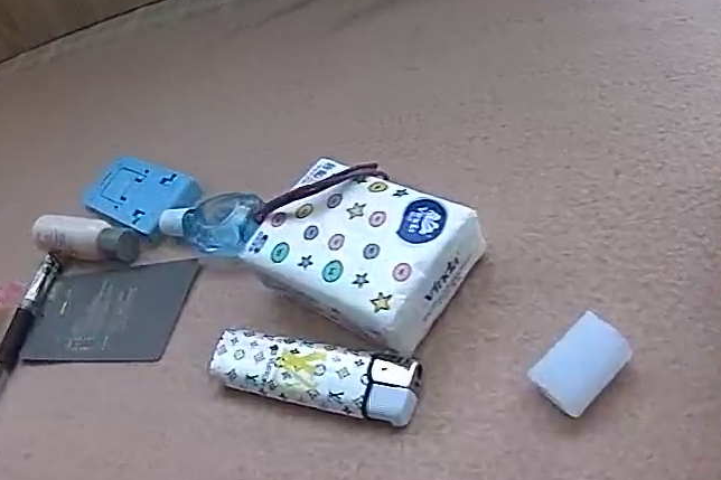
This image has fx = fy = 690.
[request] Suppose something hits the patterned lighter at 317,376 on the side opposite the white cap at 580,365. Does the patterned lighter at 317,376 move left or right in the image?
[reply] right
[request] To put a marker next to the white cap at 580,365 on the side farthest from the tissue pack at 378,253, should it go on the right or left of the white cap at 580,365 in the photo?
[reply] right
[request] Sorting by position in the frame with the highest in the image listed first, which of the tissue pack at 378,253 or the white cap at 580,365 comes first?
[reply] the tissue pack
